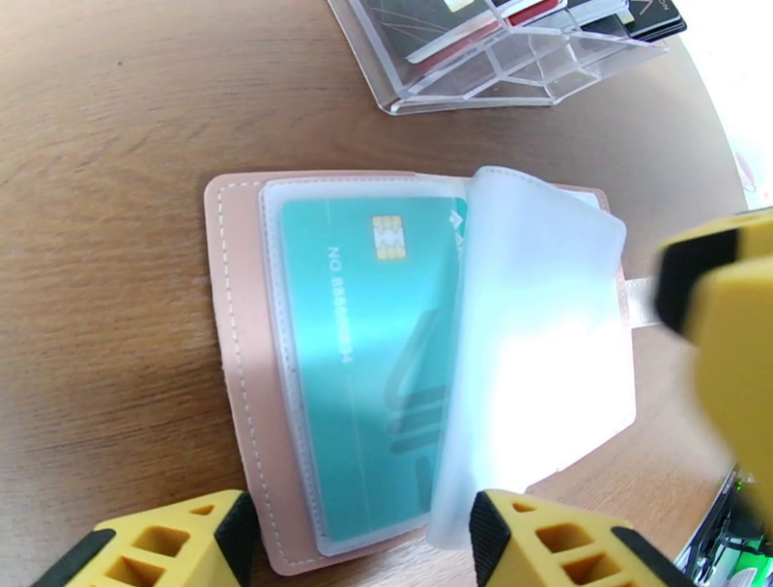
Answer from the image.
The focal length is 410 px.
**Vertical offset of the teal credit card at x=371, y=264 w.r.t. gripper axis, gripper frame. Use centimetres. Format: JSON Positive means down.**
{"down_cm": -4.5}

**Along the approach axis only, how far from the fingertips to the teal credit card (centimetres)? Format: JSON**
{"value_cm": 4.0}

